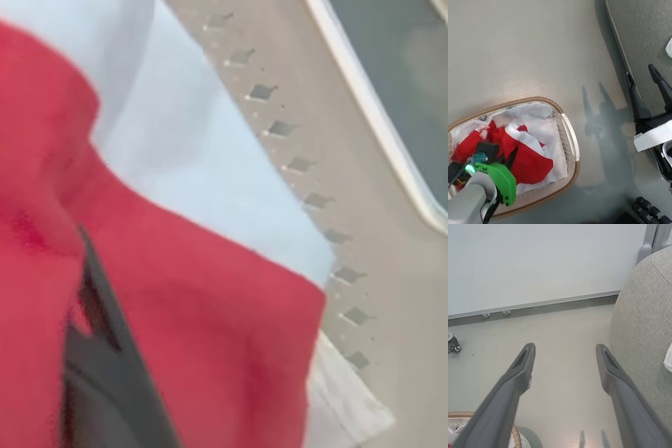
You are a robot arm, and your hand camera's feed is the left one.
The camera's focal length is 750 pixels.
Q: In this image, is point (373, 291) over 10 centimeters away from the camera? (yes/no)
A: yes
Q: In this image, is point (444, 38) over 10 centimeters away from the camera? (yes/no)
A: yes
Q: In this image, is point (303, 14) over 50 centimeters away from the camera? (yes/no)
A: no
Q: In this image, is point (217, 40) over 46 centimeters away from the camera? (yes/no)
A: no
